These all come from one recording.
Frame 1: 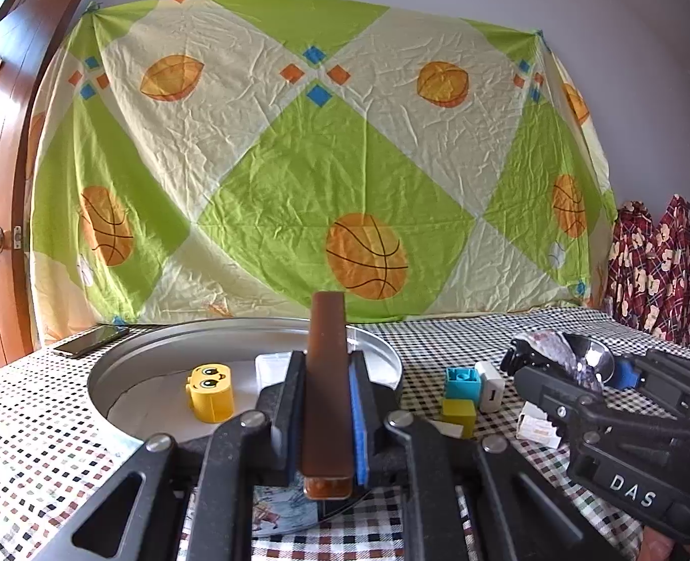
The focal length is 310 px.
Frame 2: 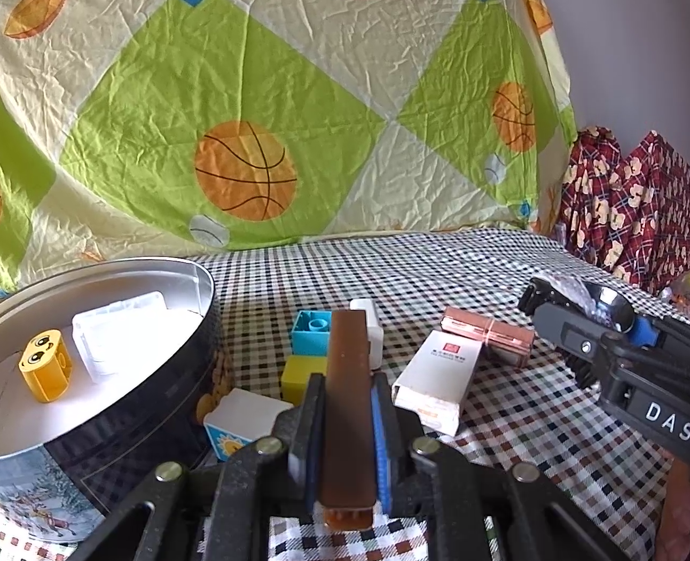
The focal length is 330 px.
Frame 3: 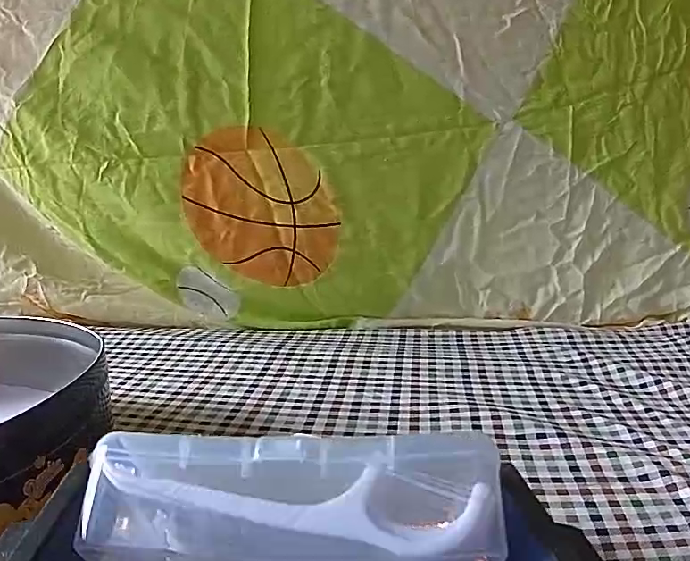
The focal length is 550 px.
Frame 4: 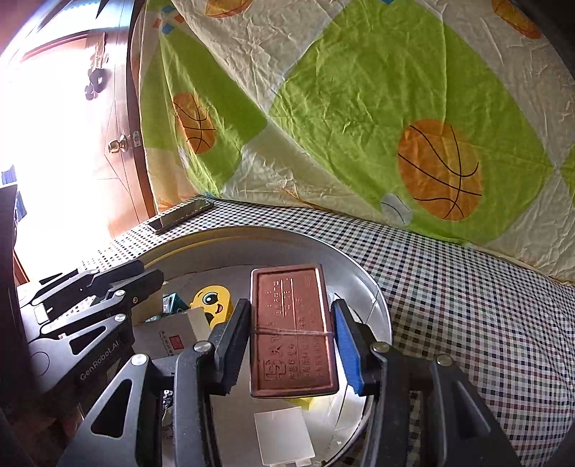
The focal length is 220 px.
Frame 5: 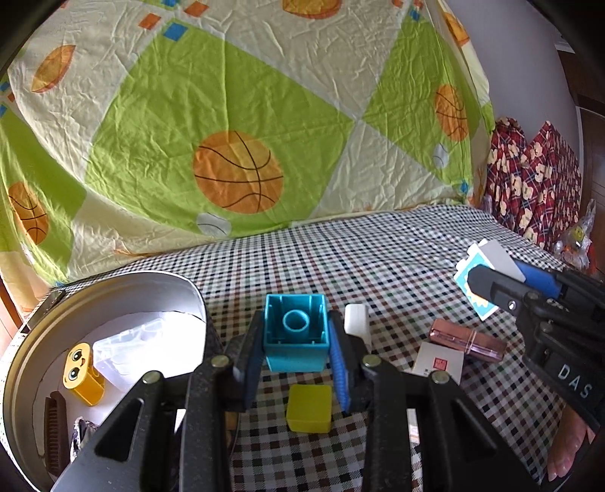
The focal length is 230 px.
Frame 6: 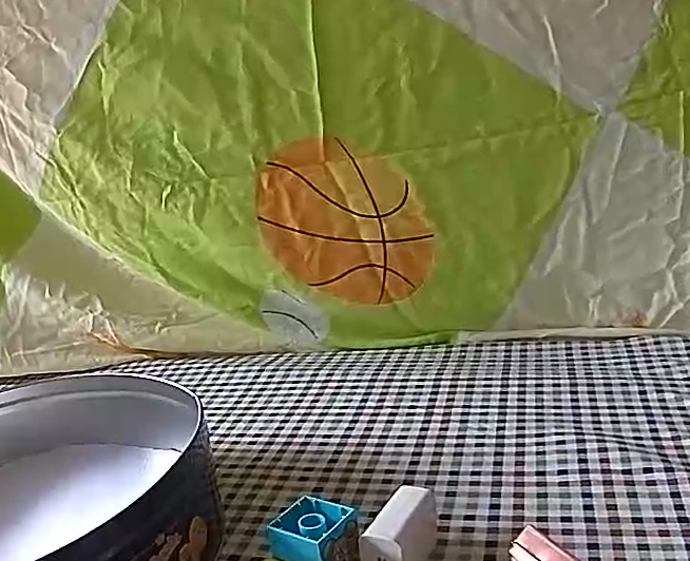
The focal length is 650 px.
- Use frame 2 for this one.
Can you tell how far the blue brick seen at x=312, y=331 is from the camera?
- 209mm
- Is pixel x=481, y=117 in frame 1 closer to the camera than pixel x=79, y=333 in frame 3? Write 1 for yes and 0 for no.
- 0
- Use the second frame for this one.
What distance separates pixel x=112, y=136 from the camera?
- 355mm
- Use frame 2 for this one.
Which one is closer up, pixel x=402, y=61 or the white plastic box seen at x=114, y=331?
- the white plastic box seen at x=114, y=331
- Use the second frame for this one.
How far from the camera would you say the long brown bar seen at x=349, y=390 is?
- 108mm
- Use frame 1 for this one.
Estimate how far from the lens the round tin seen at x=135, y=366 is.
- 254mm
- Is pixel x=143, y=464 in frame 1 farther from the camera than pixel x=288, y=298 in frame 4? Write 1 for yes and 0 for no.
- 0
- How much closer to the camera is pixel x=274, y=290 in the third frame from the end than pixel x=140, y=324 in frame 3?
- 458mm
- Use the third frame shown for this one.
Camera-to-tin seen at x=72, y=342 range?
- 350mm
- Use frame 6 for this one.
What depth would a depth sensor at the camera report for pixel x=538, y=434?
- 426mm
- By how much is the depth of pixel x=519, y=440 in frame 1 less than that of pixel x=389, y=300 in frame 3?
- 345mm
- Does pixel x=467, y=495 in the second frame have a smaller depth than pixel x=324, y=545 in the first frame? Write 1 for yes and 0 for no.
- 1
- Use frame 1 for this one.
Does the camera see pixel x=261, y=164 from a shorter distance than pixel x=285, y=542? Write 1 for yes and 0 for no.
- 0
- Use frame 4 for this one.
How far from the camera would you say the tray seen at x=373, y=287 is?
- 173mm
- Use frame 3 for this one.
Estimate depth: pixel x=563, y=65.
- 492mm
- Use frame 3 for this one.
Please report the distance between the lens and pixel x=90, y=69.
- 492mm
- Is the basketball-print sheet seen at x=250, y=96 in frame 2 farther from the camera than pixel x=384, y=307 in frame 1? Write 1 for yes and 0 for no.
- 0
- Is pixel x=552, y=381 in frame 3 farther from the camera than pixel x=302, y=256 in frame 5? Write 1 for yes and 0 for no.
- 1
